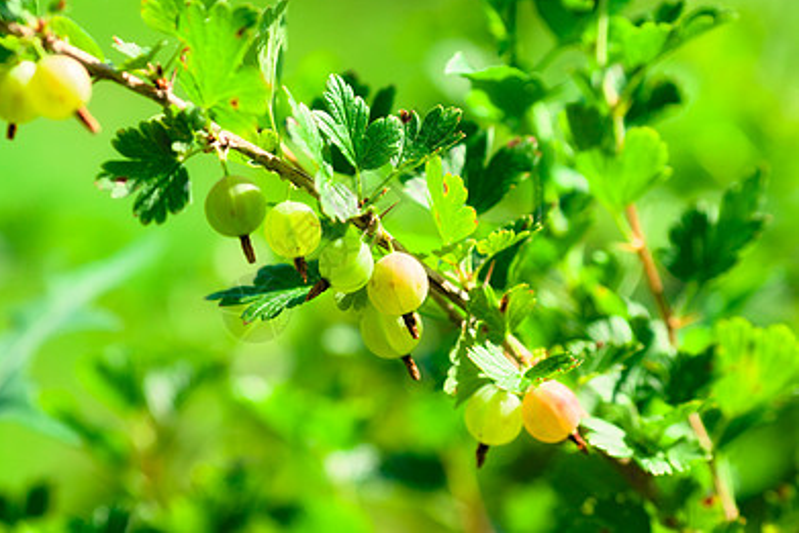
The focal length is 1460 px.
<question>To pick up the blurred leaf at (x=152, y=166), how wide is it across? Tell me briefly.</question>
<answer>26 mm, roughly.</answer>
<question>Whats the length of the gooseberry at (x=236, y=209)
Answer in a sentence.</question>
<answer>It comes to about 21 mm.</answer>
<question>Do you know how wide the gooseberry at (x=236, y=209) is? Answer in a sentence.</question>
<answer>It measures about 14 mm.</answer>
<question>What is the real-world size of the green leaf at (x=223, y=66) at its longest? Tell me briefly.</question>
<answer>Somewhere around 33 mm.</answer>
